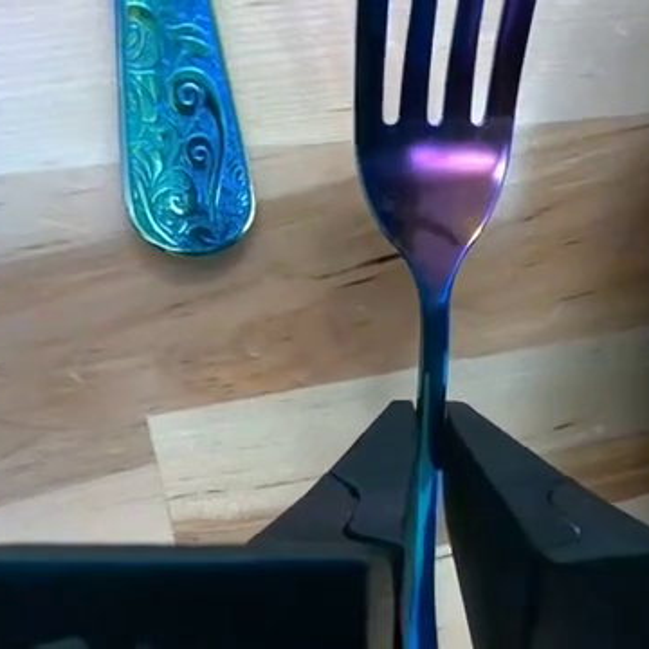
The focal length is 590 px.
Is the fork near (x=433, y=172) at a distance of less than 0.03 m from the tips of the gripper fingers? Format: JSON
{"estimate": false}
